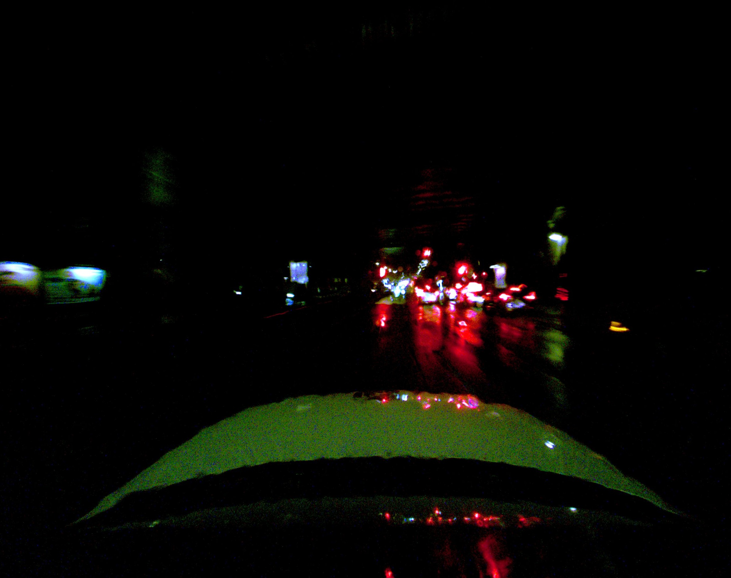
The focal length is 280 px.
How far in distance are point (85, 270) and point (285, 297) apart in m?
14.8

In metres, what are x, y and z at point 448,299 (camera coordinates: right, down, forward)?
(8.40, 0.98, 27.25)

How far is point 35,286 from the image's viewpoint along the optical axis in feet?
62.7

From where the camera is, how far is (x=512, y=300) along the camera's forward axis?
14.2m

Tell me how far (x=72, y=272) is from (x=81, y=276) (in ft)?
2.16

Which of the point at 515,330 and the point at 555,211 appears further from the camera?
the point at 555,211

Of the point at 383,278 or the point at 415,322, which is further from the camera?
the point at 383,278

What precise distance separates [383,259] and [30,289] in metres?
33.9

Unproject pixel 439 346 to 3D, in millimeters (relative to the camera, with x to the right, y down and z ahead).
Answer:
(1943, 1451, 7121)

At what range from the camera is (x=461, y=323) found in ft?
37.5

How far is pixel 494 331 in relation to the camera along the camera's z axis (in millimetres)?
9352

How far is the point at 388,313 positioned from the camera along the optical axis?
52.0 feet

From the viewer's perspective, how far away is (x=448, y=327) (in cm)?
1042

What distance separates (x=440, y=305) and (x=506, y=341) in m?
15.3

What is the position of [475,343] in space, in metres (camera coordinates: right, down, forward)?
(2.93, 1.42, 7.28)

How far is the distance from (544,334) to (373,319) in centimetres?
718

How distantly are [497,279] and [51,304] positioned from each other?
38.6 metres

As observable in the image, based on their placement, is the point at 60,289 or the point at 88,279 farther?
the point at 88,279

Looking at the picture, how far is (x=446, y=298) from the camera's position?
2722cm

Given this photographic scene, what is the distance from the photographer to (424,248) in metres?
27.7

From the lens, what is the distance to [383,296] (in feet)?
122

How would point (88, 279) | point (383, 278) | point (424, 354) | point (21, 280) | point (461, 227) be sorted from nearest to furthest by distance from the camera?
1. point (424, 354)
2. point (461, 227)
3. point (21, 280)
4. point (88, 279)
5. point (383, 278)

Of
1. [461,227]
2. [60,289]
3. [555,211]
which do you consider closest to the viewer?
[555,211]
